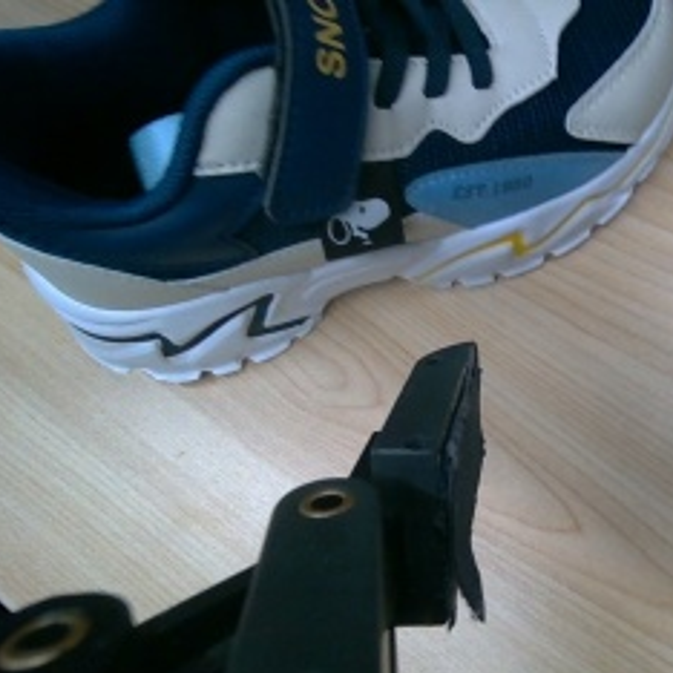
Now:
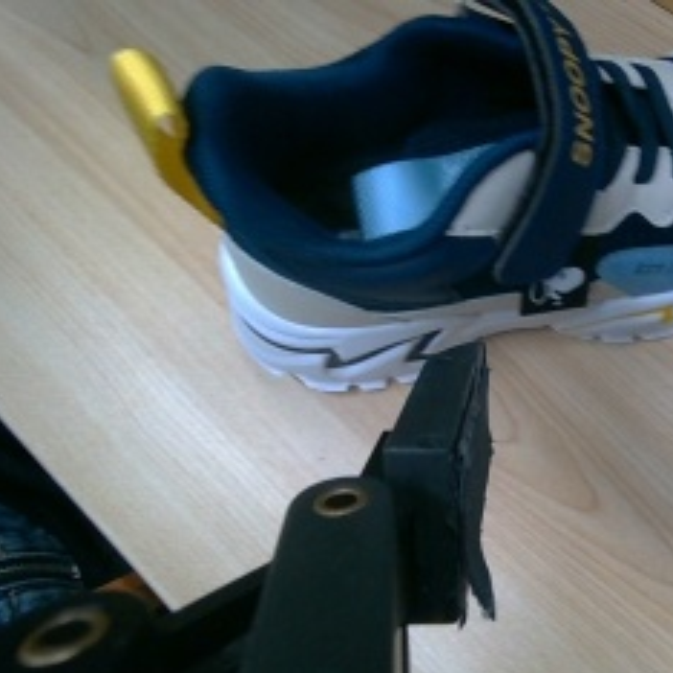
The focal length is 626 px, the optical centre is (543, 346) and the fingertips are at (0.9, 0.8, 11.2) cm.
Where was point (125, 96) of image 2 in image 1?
out of view
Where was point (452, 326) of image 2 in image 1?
[282, 288]
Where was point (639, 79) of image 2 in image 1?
out of view
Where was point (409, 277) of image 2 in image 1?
[179, 232]
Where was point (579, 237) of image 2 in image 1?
[363, 162]
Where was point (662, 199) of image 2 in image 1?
[466, 112]
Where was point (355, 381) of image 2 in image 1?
[204, 366]
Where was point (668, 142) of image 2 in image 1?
[465, 50]
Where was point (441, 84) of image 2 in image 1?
[215, 28]
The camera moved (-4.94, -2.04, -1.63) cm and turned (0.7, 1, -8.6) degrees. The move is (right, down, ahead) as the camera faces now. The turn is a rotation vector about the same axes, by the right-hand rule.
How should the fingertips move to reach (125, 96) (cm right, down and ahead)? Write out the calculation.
Match in image 1: out of view, so can't triangulate
Depth ~ 13.2 cm
Right of the camera = (x - centre x) * depth / focal length = (125 - 543) * 13.2 / 626 = -8.8 cm
Down from the camera = (y - centre y) * depth / focal length = (96 - 346) * 13.2 / 626 = -5.3 cm
From the fingertips = (right, down, depth) - fingertips = (-8.8, -5.3, 13.2) - (0.9, 0.8, 11.2) = (-9.7, -6.1, 2.0) cm
Between the fingers? no
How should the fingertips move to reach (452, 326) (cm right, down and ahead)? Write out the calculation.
Match in image 1: (282, 288)
Lens distortion: small
With the camera's turn undone = (282, 288) rotated by (-0.7, -1, 8.6) degrees = (281, 256)
Parallax in x = 281 - 452 = -171 px
Pixels from centre = 281 - 543 = -262 px
Depth = (focal length * move right - pixels from centre * move ahead) / parallax = (626 * (-4.94) - (-262) * (-1.63)) / (-171) = (-3092.44 - 427.06) / (-171) = -3519.5 / (-171) = 20.6 cm
Right of the camera = (x - centre x) * depth / focal length = (452 - 543) * 20.6 / 626 = -3.0 cm
Down from the camera = (y - centre y) * depth / focal length = (326 - 346) * 20.6 / 626 = -0.7 cm
From the fingertips = (right, down, depth) - fingertips = (-3.0, -0.7, 20.6) - (0.9, 0.8, 11.2) = (-3.9, -1.5, 9.4) cm
Between the fingers? no
